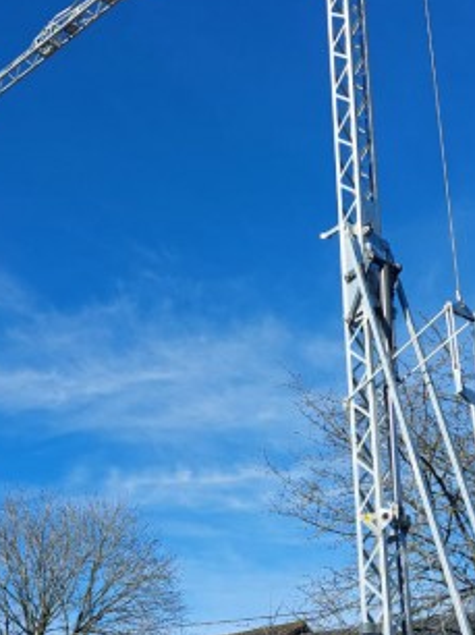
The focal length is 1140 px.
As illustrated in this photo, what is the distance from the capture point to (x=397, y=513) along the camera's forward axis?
1210cm

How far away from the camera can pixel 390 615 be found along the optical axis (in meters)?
11.9

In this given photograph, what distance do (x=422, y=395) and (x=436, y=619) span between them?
4.73 m

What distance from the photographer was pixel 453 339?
12.2 meters

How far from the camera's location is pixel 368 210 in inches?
569

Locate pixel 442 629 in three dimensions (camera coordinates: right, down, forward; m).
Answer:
(3.65, 5.54, 19.89)

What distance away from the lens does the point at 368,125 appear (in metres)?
15.3

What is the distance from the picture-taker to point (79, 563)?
107 feet

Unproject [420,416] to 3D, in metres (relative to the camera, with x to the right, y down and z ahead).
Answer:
(3.19, 1.73, 19.70)

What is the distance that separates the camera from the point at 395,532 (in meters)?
12.3

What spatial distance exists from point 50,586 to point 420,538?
16215 millimetres

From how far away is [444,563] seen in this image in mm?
10472

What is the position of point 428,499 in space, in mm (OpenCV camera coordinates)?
(1858, 1768, 10938)

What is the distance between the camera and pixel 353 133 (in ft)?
49.5
